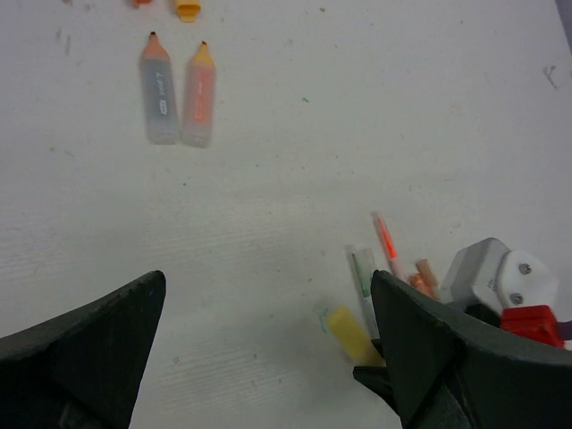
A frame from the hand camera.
In gripper-forward terms, how far away is the yellow highlighter near (342, 323) from the tips? About 48 mm
fingers to the orange highlighter near (197, 121) how far About 205 mm
Check whether the yellow highlighter near (342, 323) lies right of the TCP. Write 1 for yes and 0 for no. 1
